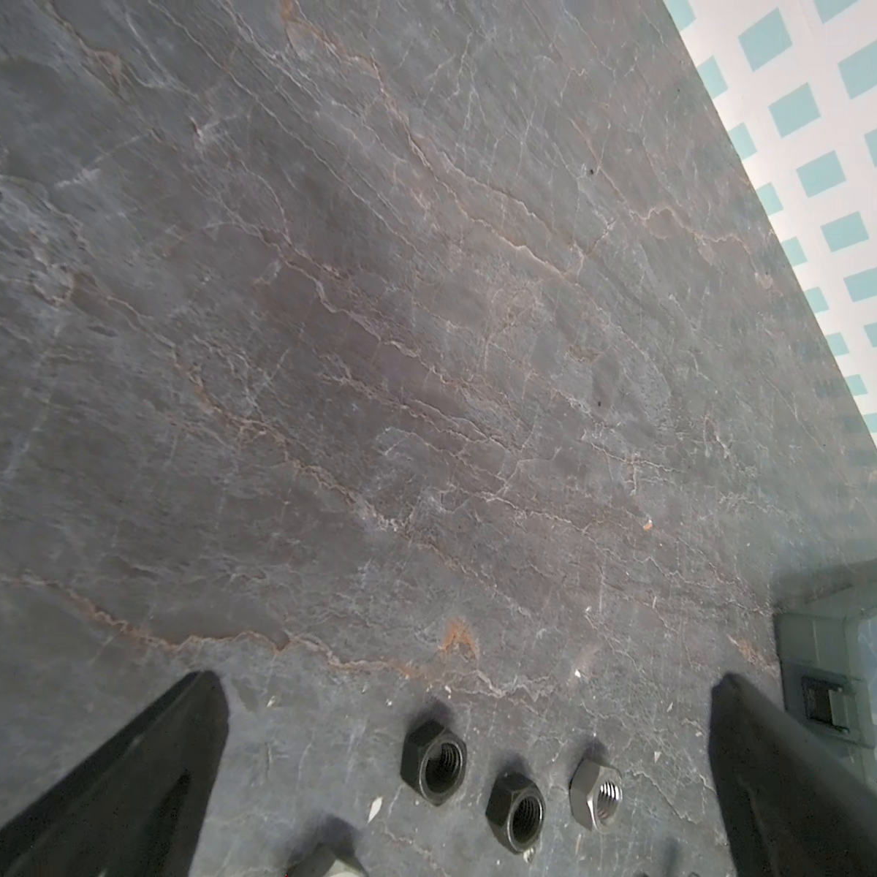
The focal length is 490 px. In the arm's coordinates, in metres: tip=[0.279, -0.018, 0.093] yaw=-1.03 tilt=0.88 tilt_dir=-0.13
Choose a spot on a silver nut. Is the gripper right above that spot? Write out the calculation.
Silver nut: pixel (595, 787)
Where the gripper would land: (299, 631)
Gap right in the image ≈ 0.132 m
Gap up in the image ≈ -0.076 m
Image right, in the arm's axes = (cos(yaw), sin(yaw)) = (cos(-1.03), sin(-1.03)) = (0.515, -0.857)
Image up, in the arm's axes = (-sin(yaw), cos(yaw)) = (0.857, 0.515)
Move = gap right × image right + gap up × image up = 0.132 × (0.515, -0.857) + (-0.076) × (0.857, 0.515) = (0.003, -0.152) m
Target = tip + move = (0.279, -0.018) + (0.003, -0.152) = (0.282, -0.170) m
Length of the move = √(0.003² + (-0.152)²) = 0.152 m
Lined up (within 0.02 m)? 0.152 ≥ 0.02, so no
